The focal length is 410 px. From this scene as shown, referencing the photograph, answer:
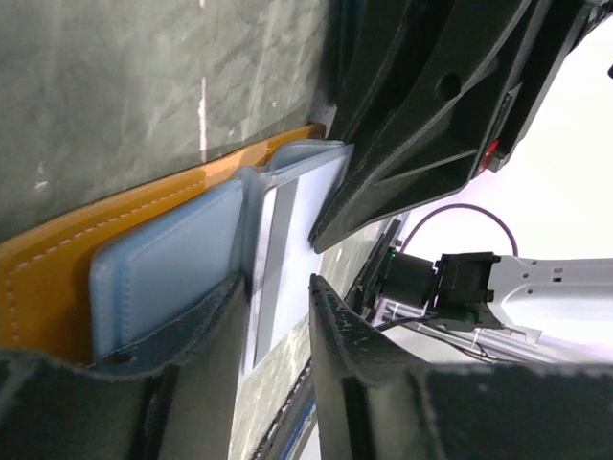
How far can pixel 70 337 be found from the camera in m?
0.083

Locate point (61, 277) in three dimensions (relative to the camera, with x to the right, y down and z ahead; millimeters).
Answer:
(-47, 9, 77)

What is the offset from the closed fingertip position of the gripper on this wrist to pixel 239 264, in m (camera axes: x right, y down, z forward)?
(-0.012, -0.007, -0.009)

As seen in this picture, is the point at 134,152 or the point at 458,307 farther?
the point at 458,307

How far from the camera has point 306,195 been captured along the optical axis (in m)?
0.151

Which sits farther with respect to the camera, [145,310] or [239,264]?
[239,264]

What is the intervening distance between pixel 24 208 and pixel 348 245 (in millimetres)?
279

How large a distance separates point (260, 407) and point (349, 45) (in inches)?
7.74

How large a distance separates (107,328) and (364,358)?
53 mm

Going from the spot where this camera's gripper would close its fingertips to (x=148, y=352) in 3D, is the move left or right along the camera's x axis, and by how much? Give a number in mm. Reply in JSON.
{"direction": "left", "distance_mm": 19}

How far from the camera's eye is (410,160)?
0.562 feet

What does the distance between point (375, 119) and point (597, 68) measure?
611 millimetres

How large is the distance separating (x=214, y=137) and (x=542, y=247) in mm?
755

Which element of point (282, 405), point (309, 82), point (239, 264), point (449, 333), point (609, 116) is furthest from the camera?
point (449, 333)

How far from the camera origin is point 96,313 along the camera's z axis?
0.082 meters

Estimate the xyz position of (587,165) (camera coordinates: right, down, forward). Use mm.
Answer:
(436, -100, 650)

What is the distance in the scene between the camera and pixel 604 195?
65.8 centimetres

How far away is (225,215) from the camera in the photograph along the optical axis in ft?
0.396

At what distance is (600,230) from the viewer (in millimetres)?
682

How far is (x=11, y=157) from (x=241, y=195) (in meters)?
0.068

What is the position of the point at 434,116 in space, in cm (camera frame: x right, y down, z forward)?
(4.5, -4.0, 14.6)

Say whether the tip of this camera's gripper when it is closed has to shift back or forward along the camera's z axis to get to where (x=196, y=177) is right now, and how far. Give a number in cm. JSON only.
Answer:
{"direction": "back", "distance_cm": 3.6}

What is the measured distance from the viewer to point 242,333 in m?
0.144

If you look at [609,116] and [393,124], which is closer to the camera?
[393,124]

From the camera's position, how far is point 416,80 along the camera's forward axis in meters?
0.158

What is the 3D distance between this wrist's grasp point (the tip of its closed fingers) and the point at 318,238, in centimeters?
3.1

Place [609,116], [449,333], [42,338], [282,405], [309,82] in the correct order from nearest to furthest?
[42,338] → [309,82] → [282,405] → [609,116] → [449,333]
